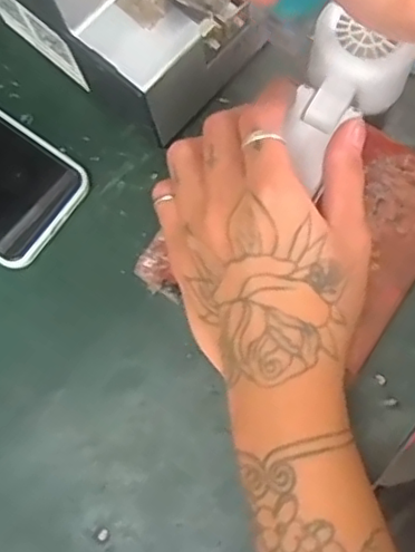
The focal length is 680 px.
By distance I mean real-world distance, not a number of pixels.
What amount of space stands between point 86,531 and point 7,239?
0.171m

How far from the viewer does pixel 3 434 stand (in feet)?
1.292

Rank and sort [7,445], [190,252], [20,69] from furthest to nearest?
[20,69], [7,445], [190,252]

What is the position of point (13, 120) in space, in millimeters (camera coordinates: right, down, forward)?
(-120, -98, 431)

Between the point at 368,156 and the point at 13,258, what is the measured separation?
216mm

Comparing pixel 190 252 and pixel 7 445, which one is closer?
pixel 190 252

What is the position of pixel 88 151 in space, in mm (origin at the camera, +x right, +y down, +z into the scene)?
(-74, -80, 432)

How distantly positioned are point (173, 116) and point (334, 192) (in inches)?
5.51

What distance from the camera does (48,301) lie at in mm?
410

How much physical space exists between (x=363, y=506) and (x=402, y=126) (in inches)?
9.37

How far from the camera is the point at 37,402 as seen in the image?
1.306ft

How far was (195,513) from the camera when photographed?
0.387 m

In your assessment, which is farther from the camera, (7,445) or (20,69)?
(20,69)

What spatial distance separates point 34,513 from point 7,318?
0.108 m

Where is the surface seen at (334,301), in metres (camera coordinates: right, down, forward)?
(0.058, 0.011, 0.310)

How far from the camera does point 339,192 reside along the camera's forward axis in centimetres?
33.3

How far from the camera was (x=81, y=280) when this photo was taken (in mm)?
413

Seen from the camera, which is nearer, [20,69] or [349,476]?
[349,476]

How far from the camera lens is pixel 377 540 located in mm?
300

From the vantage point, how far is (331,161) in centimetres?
33.6

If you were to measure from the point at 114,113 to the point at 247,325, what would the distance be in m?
0.193

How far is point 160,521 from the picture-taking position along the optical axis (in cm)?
38.7

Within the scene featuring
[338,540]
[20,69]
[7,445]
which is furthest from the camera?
[20,69]
